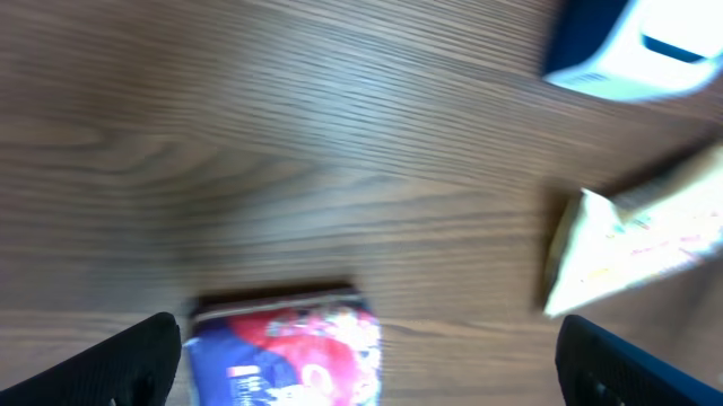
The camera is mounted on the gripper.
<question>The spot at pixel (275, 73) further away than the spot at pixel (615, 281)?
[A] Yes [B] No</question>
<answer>[B]</answer>
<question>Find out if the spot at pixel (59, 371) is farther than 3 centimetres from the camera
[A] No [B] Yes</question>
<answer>[B]</answer>
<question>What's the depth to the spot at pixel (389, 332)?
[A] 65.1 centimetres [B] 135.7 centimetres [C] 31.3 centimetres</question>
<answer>[C]</answer>
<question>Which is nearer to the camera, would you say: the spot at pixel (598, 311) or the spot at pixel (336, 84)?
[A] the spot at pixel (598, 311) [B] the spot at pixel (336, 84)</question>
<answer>[B]</answer>
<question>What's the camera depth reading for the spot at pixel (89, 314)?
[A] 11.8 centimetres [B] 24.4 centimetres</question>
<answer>[B]</answer>
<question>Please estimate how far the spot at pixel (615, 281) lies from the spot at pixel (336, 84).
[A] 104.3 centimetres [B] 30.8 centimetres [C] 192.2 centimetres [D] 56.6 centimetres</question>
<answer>[B]</answer>
